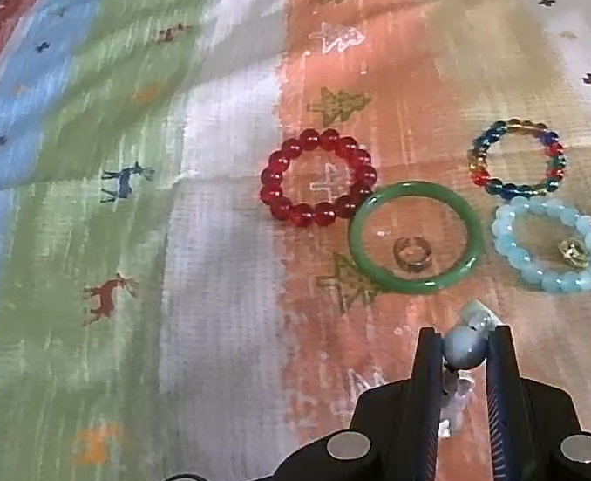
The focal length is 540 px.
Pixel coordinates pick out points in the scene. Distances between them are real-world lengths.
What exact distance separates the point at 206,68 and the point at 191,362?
0.23 meters

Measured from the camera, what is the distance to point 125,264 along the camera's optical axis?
30.1 centimetres

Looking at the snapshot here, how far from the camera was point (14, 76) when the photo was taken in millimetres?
422

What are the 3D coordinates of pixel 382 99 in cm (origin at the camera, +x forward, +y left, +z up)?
(35.4, -5.7, 9.6)

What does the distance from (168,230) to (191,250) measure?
21mm

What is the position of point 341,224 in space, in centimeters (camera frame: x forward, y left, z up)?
(30.4, -2.6, 0.9)

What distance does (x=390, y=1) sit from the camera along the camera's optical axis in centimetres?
41.9

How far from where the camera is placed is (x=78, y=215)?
1.066 feet

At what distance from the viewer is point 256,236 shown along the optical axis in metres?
0.30

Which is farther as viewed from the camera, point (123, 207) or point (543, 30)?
point (543, 30)

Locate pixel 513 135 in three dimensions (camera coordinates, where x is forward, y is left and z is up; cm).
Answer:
(32.1, -13.9, 6.8)

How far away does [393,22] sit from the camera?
40.2cm

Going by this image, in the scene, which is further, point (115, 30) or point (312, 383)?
point (115, 30)

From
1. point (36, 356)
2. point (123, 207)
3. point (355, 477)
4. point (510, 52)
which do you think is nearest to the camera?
point (355, 477)

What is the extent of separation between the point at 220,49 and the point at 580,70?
0.28 m

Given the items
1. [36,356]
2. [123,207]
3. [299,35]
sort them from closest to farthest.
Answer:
[36,356] < [123,207] < [299,35]

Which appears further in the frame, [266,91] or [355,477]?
[266,91]

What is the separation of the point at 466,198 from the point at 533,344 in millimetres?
97

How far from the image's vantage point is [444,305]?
0.27 m

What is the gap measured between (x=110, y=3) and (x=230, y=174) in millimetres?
268

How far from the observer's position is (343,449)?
0.08m

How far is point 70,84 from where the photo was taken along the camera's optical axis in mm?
400

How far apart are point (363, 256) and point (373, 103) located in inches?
4.79
